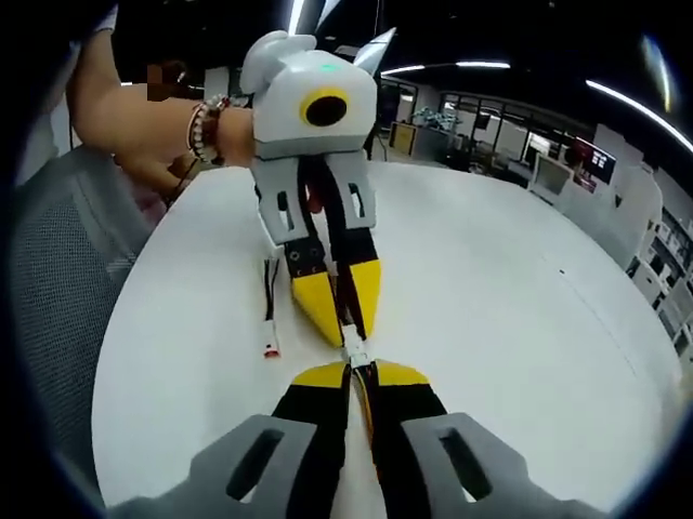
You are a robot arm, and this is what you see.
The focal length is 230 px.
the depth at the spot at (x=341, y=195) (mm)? Roughly 148 mm.
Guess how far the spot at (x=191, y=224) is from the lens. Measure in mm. Roughly 250 mm.
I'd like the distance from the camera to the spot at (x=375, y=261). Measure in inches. Roughly 5.8 in.
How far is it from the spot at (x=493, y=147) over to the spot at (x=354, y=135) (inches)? Roughly 217.0 in.
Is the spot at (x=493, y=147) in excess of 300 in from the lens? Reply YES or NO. NO.
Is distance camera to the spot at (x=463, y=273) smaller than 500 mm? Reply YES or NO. YES.
